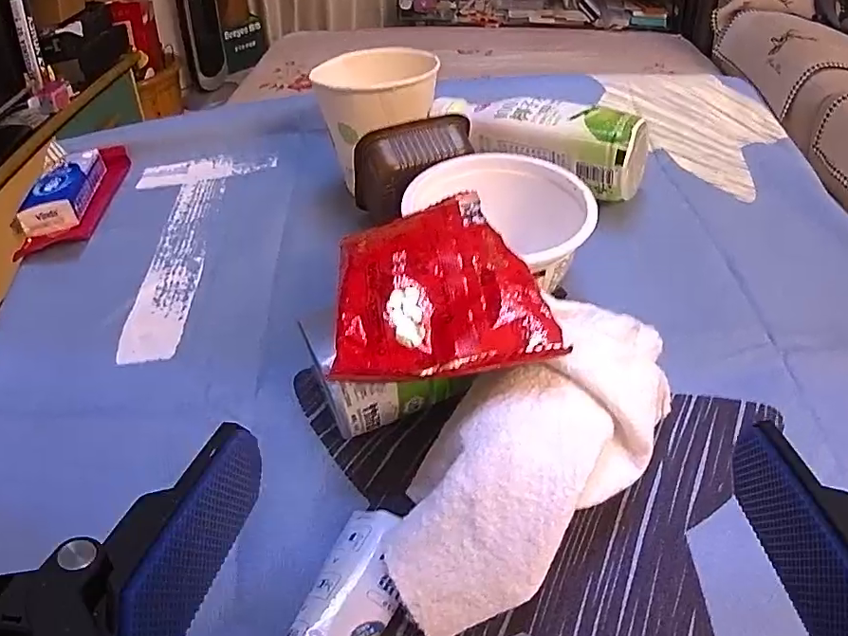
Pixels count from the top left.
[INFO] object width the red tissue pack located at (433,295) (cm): 7
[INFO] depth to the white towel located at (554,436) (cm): 19
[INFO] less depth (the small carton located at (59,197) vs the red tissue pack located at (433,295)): red tissue pack
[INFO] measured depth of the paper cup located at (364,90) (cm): 31
